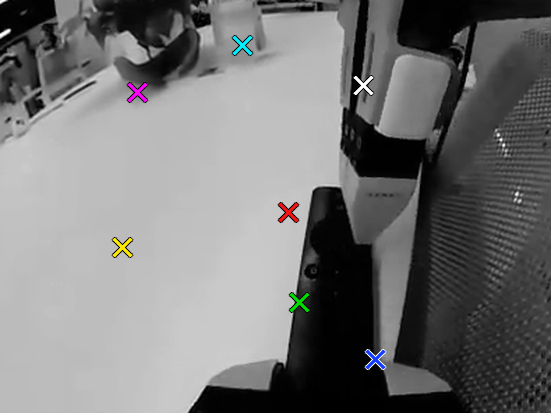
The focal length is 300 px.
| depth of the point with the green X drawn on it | 133 mm |
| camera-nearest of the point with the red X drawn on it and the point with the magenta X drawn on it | the point with the red X drawn on it |
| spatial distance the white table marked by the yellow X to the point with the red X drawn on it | 130 mm |
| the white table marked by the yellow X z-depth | 203 mm |
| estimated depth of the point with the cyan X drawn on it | 494 mm |
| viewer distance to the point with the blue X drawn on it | 104 mm |
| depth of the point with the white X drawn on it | 99 mm |
